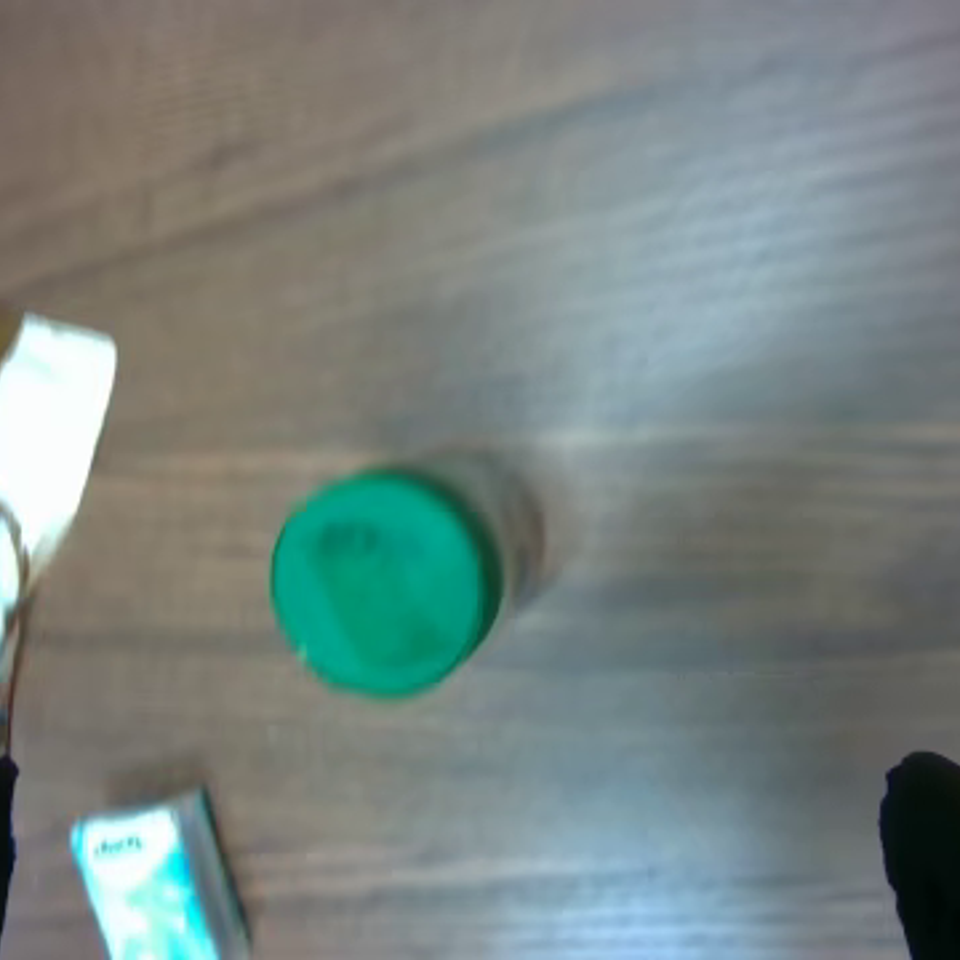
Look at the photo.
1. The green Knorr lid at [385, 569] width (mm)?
63 mm.
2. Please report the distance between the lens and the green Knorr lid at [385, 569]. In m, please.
0.244 m.
